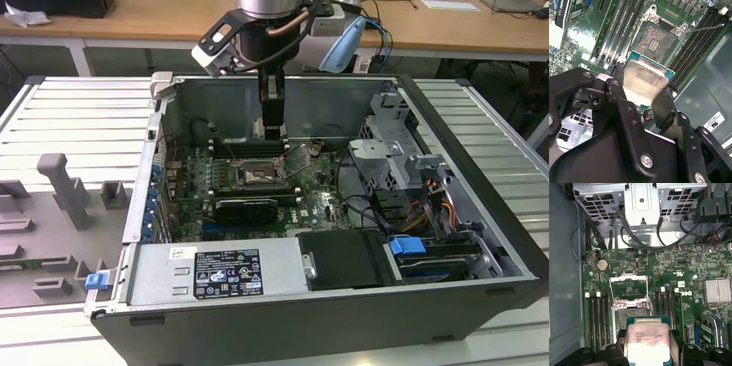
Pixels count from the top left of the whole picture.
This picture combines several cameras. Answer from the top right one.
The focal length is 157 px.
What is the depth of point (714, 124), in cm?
20.1
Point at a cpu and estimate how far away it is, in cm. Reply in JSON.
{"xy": [644, 84], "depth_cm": 14.6}
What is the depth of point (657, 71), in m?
0.140
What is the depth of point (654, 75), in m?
0.140
